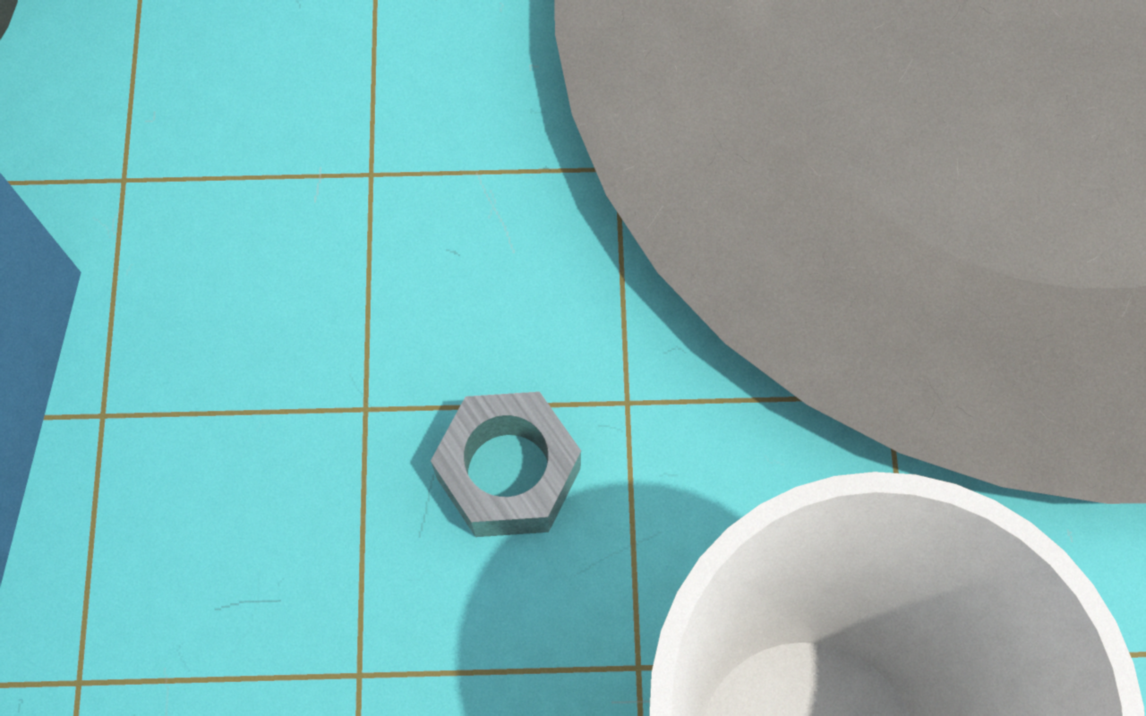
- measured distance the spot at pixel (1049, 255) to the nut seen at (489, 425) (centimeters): 12.6
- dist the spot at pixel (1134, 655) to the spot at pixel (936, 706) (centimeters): 4.9
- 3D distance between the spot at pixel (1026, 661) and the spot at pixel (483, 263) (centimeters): 14.1
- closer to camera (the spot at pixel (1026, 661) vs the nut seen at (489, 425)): spot at pixel (1026, 661)
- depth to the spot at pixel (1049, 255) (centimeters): 30.5
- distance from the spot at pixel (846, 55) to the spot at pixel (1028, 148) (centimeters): 4.5
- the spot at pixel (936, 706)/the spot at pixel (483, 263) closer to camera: spot at pixel (936, 706)
